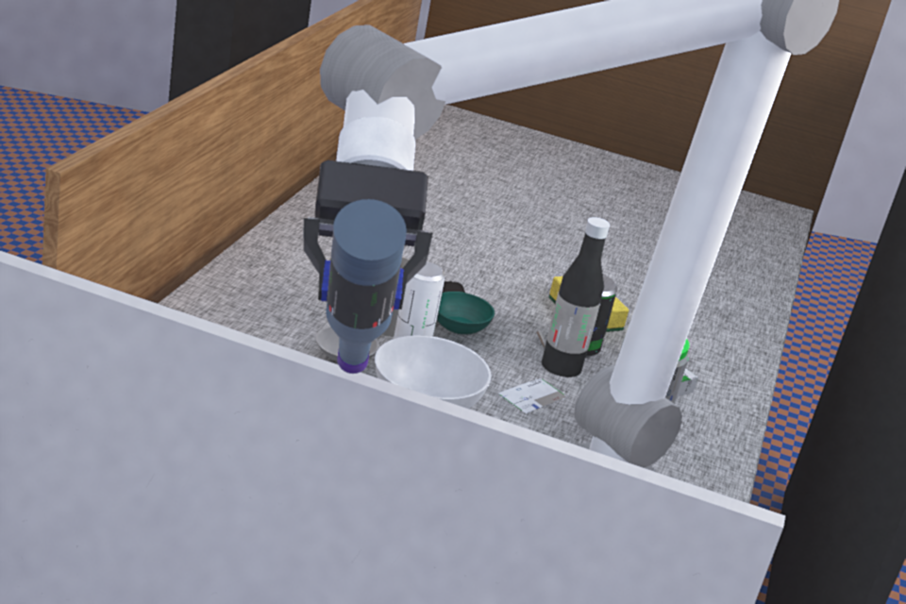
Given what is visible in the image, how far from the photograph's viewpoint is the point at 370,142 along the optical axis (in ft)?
4.01

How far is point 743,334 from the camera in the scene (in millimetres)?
2078

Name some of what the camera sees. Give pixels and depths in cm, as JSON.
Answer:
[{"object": "bottle", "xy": [363, 277], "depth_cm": 108.6}, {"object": "can", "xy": [421, 303], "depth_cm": 177.3}]

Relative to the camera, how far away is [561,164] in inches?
101.60

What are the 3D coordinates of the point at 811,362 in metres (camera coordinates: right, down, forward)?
(0.949, 0.161, 3.472)

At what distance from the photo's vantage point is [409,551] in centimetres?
137.8

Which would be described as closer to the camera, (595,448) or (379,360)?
(595,448)

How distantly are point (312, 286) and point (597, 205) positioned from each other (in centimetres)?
69.2

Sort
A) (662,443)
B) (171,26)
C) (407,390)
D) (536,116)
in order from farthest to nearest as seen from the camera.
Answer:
(171,26) → (536,116) → (662,443) → (407,390)

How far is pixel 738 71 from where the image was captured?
4.517 feet

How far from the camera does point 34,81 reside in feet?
13.51

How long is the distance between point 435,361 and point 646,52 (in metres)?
0.60

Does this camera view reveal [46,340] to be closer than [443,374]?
Yes

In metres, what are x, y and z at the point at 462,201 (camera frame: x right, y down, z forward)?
(0.018, -0.179, 2.336)

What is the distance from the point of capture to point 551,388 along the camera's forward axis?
182.4 centimetres

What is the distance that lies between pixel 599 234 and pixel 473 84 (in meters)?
0.52

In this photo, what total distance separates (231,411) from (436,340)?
451 millimetres

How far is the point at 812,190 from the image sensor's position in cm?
259.4
